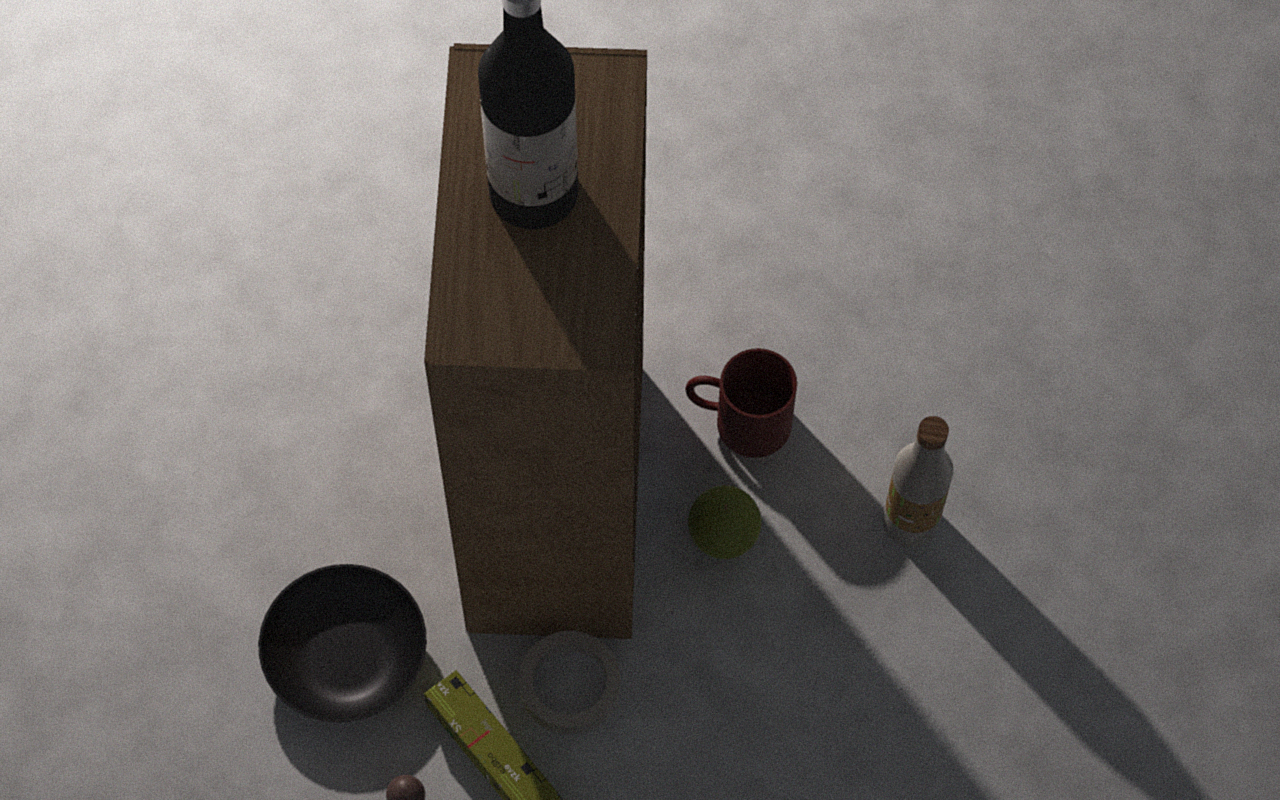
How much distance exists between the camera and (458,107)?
2.274 metres

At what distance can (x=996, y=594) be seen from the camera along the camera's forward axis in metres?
2.758

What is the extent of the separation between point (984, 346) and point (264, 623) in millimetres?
833

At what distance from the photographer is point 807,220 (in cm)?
294.9

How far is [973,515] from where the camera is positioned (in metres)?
2.796

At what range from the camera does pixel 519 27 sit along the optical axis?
1.989 metres

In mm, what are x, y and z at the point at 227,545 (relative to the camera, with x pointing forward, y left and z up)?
(2777, 434, -153)

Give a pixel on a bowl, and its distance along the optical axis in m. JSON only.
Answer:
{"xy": [342, 643], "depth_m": 2.727}

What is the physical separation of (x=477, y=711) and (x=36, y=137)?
0.869 m

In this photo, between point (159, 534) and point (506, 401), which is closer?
point (506, 401)

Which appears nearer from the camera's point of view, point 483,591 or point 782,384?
point 483,591

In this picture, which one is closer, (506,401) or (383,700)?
(506,401)

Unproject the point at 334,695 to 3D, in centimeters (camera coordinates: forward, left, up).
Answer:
(270.2, 31.3, -30.3)

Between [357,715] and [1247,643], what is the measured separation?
0.920 meters

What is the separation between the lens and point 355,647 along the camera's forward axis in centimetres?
272.5

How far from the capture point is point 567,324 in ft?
7.167

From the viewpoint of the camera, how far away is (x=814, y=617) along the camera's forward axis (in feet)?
9.009

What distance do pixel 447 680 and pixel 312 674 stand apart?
14.8cm
